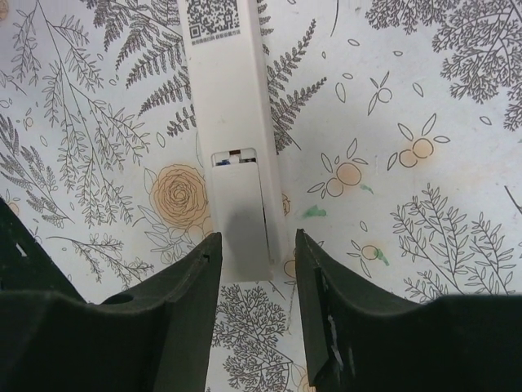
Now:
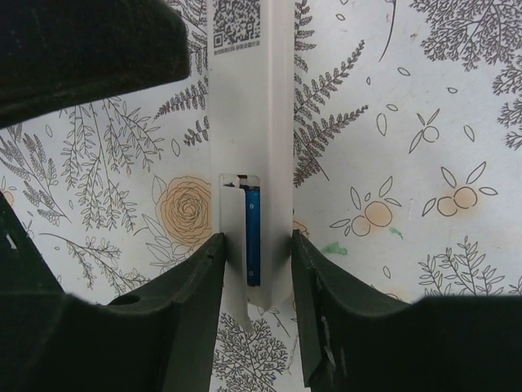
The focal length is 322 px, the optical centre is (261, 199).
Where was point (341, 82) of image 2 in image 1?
[300, 59]
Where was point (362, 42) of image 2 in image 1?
[313, 20]
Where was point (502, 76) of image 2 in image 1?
[439, 35]
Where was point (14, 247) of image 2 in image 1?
[24, 255]
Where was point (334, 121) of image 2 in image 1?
[299, 95]
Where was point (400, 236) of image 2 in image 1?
[371, 191]
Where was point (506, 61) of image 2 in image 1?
[440, 21]
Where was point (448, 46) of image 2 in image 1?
[389, 15]
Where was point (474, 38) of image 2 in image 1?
[410, 5]
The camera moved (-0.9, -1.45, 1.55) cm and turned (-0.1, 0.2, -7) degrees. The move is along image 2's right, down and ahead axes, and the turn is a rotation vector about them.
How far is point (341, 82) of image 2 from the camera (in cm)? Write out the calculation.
Same point in image 1: (300, 59)
Lens distortion: small
Corrected for the turn = (300, 59) rotated by (0.1, -0.2, 7) degrees = (316, 64)
Disparity in x = 316 - 341 = -25 px
Pixels from centre = 316 - 261 = 55 px
Depth = (focal length * move right - pixels from centre * move ahead) / disparity = (322 * (-0.9) - 55 * 1.55) / (-25) = (-289.8 - 85.25) / (-25) = -375.05 / (-25) = 15.0 cm
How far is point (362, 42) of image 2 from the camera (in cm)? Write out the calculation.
Same point in image 1: (313, 20)
Lens distortion: small
Corrected for the turn = (313, 20) rotated by (0.1, -0.2, 7) degrees = (333, 27)
Disparity in x = 333 - 362 = -29 px
Pixels from centre = 333 - 261 = 72 px
Depth = (focal length * move right - pixels from centre * move ahead) / disparity = (322 * (-0.9) - 72 * 1.55) / (-29) = (-289.8 - 111.6) / (-29) = -401.4 / (-29) = 13.8 cm
